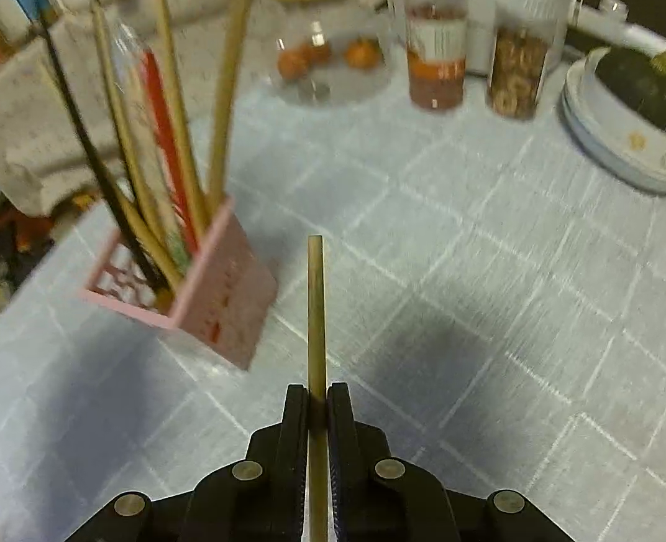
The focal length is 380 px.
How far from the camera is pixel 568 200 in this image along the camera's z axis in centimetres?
27.9

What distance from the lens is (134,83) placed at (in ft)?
0.541

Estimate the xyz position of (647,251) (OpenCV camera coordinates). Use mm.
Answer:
(266, -22, 243)

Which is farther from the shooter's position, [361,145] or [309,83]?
[309,83]

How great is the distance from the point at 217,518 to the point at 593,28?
500 mm

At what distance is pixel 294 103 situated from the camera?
1.282 ft

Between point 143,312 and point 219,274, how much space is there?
4.5cm

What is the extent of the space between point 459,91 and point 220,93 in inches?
10.74

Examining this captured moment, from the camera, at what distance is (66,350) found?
27.8 centimetres

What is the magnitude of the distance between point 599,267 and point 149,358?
355 millimetres

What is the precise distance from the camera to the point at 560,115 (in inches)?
13.11

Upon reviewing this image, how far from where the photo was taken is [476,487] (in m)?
0.189

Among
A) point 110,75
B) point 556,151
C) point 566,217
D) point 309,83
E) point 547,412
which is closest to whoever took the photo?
point 110,75

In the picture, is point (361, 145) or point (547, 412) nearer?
point (547, 412)

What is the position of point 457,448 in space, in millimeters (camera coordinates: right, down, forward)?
(76, 105, 203)

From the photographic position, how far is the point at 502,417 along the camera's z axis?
20.8 cm

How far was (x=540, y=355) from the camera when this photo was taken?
0.223 meters

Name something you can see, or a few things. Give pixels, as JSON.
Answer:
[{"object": "single wooden chopstick", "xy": [315, 308]}]
